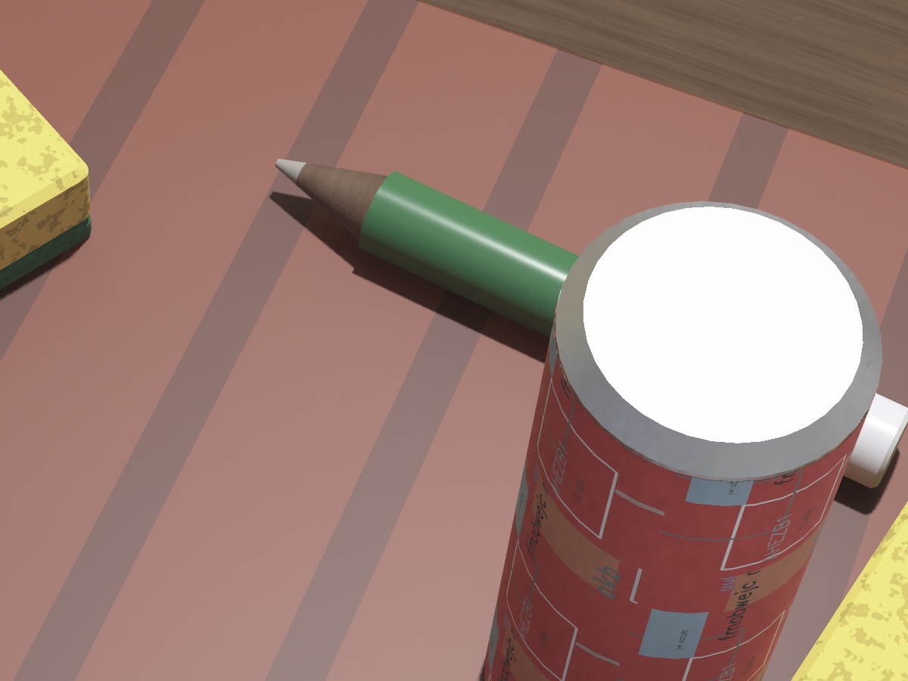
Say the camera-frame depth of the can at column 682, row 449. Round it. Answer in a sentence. The can at column 682, row 449 sits 43 cm from the camera.
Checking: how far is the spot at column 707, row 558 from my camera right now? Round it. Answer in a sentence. The range from the camera to the spot at column 707, row 558 is 45 cm.
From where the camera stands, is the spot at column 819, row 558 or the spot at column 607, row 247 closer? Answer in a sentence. Between the spot at column 819, row 558 and the spot at column 607, row 247, the one more in the foreground is the spot at column 607, row 247.
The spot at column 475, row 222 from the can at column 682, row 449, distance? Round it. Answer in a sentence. The segment joining the spot at column 475, row 222 and the can at column 682, row 449 has a length of 17 cm.
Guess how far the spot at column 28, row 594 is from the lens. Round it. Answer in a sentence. Relative to the camera, the spot at column 28, row 594 sits at a depth of 55 cm.
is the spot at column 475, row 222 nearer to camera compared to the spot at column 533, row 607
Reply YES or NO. NO
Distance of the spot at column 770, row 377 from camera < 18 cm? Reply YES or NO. NO
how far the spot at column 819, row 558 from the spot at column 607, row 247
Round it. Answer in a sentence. Going straight from the spot at column 819, row 558 to the spot at column 607, row 247 covers 15 cm.
